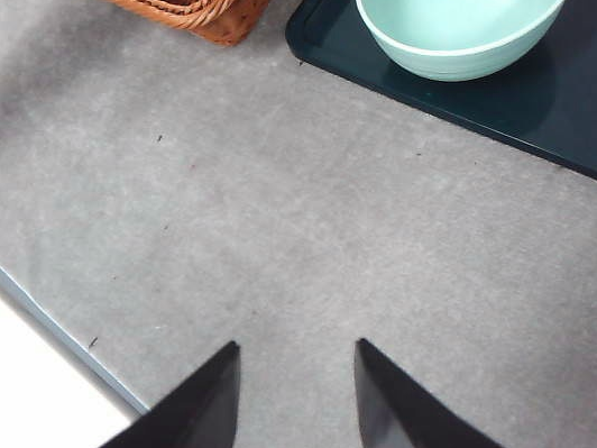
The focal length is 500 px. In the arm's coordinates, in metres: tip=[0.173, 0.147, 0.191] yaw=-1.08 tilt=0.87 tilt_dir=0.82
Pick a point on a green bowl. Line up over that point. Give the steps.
Green bowl: pixel (451, 24)
Going straight down, the gripper lands at: (407, 420)
Gap right in the picture: about 0.053 m
Gap up in the picture: about 0.247 m
Picture right, in the arm's axes = (cos(yaw), sin(yaw)) = (cos(-1.08), sin(-1.08)) = (0.471, -0.882)
Picture up, in the arm's axes = (-sin(yaw), cos(yaw)) = (0.882, 0.471)
Move = gap right * picture right + gap up * picture up = 0.053 * (0.471, -0.882) + 0.247 * (0.882, 0.471) = (0.243, 0.070) m
Goal = tip + move = (0.173, 0.147) + (0.243, 0.070) = (0.416, 0.217) m
Length of the move = sqrt(0.243^2 + 0.070^2) = 0.253 m
Lined up before the move (within 0.02 m)? 0.253 >= 0.02, so no
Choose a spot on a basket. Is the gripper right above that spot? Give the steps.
Basket: pixel (222, 12)
Going straight down, the gripper lands at: (407, 420)
Gap right in the picture: about -0.090 m
Gap up in the picture: about 0.252 m
Picture right, in the arm's axes = (cos(yaw), sin(yaw)) = (cos(-1.08), sin(-1.08)) = (0.471, -0.882)
Picture up, in the arm's axes = (-sin(yaw), cos(yaw)) = (0.882, 0.471)
Move = gap right * picture right + gap up * picture up = -0.090 * (0.471, -0.882) + 0.252 * (0.882, 0.471) = (0.180, 0.198) m
Goal = tip + move = (0.173, 0.147) + (0.180, 0.198) = (0.353, 0.345) m
Length of the move = sqrt(0.180^2 + 0.198^2) = 0.268 m
Lined up (within 0.02 m)? 0.268 >= 0.02, so no
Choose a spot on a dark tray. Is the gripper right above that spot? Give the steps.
Dark tray: pixel (567, 104)
Going straight down, the gripper lands at: (407, 420)
Gap right in the picture: about 0.108 m
Gap up in the picture: about 0.171 m
Picture right, in the arm's axes = (cos(yaw), sin(yaw)) = (cos(-1.08), sin(-1.08)) = (0.471, -0.882)
Picture up, in the arm's axes = (-sin(yaw), cos(yaw)) = (0.882, 0.471)
Move = gap right * picture right + gap up * picture up = 0.108 * (0.471, -0.882) + 0.171 * (0.882, 0.471) = (0.202, -0.015) m
Goal = tip + move = (0.173, 0.147) + (0.202, -0.015) = (0.375, 0.132) m
Length of the move = sqrt(0.202^2 + (-0.015)^2) = 0.203 m
Lined up (within 0.02 m)? 0.203 >= 0.02, so no
